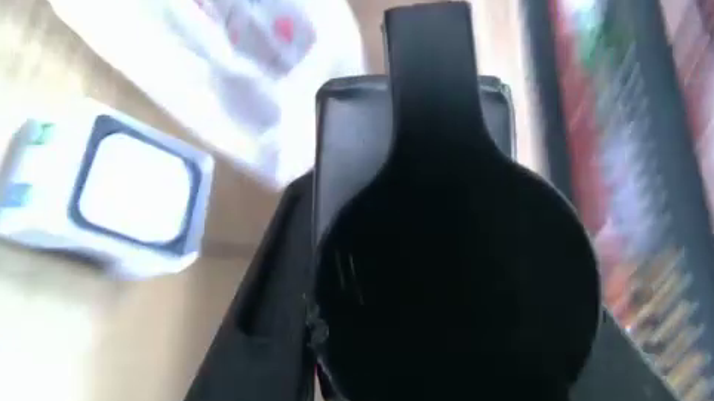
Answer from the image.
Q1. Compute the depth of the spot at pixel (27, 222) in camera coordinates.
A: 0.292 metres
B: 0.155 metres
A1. A: 0.292 metres

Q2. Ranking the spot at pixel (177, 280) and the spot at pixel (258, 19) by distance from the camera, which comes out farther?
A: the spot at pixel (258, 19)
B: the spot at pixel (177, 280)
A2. A: the spot at pixel (258, 19)

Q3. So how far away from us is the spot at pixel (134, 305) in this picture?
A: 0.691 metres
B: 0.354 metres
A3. B: 0.354 metres

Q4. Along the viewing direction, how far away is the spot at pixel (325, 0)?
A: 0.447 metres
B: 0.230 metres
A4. A: 0.447 metres

